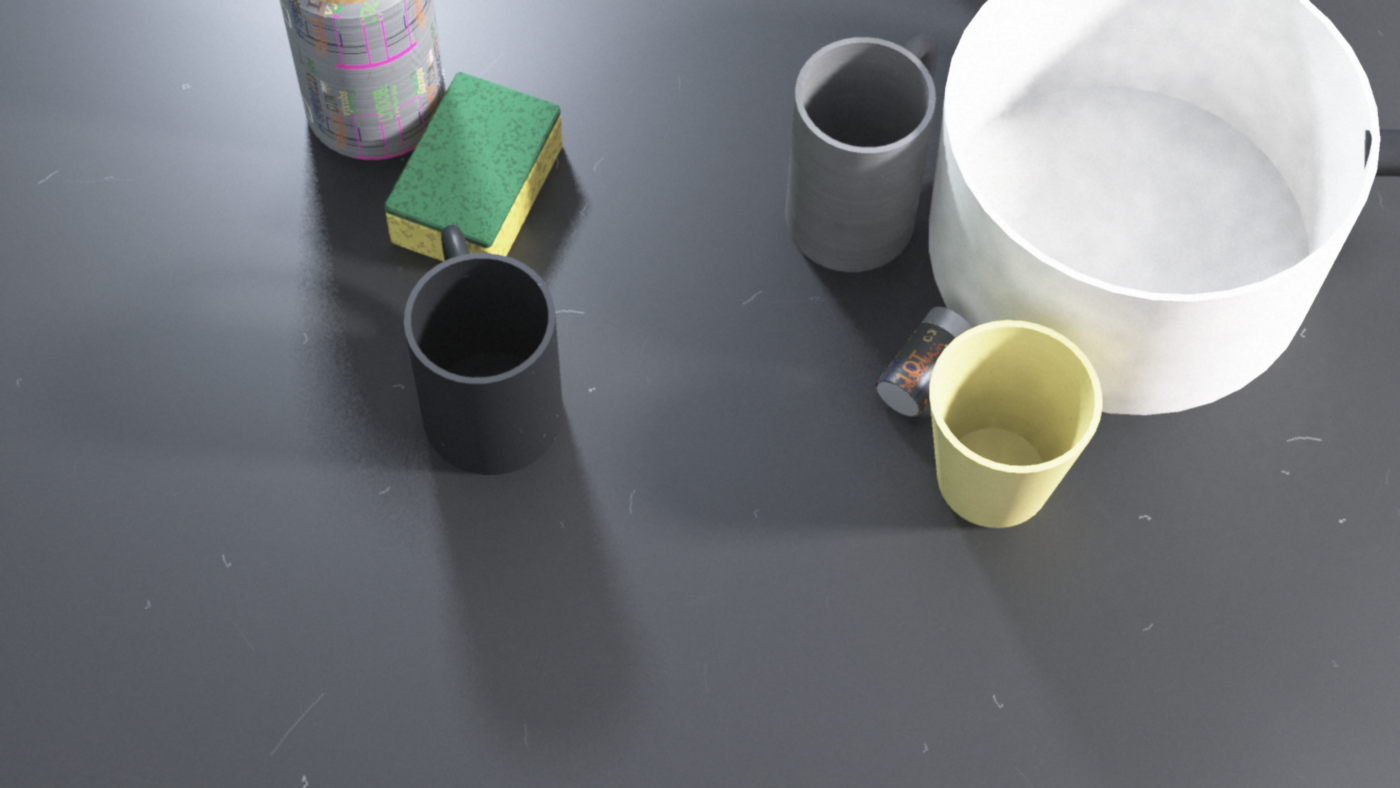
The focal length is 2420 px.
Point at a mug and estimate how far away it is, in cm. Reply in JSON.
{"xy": [852, 184], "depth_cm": 114.1}
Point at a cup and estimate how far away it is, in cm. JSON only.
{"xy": [1009, 419], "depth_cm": 115.8}
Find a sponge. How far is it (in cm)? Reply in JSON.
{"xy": [475, 168], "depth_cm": 119.5}
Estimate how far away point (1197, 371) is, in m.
1.14
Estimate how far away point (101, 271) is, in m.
1.21
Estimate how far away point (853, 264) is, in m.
1.20
